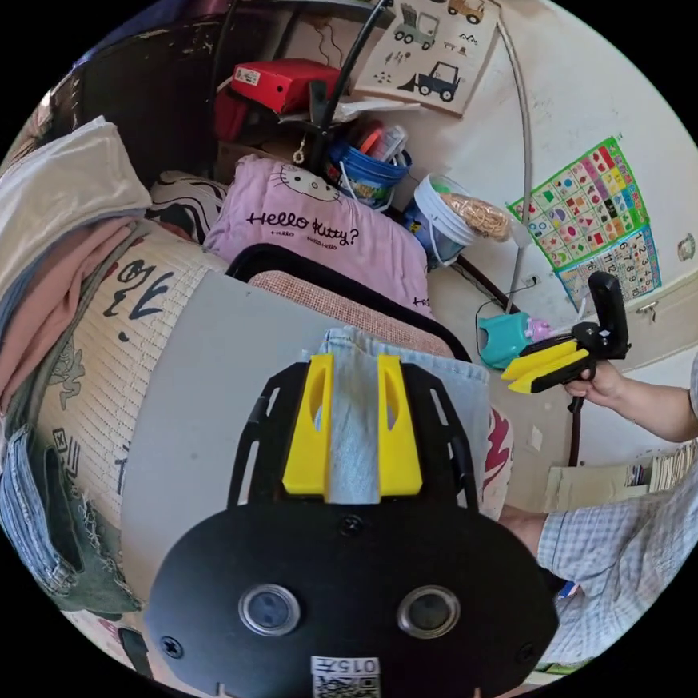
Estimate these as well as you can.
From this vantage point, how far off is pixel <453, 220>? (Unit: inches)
Roughly 28.8 in.
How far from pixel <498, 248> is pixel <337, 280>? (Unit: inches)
About 49.4 in, straight-line.
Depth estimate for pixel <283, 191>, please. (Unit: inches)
The camera is 22.7 in from pixel <283, 191>.
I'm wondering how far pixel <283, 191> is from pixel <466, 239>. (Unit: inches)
Just about 29.0 in.
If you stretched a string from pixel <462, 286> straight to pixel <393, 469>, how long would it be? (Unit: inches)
It's about 59.2 in.
